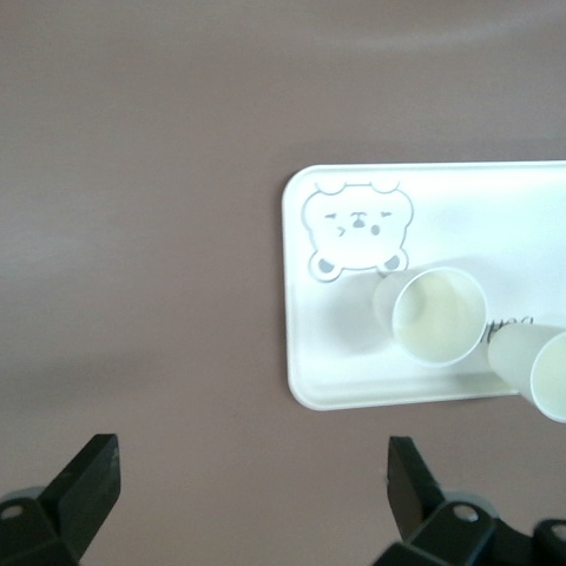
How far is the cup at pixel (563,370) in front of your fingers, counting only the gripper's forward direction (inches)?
9.5 in.
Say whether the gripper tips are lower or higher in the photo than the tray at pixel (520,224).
Lower.
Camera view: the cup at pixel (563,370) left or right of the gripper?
Right.
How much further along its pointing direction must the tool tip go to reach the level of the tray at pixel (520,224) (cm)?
27.7 cm.
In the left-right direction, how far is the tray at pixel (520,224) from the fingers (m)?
0.236 m to the right.
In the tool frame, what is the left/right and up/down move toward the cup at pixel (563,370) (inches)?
10.3 in to the right, 1.3 in down.
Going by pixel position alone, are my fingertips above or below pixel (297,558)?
Above.
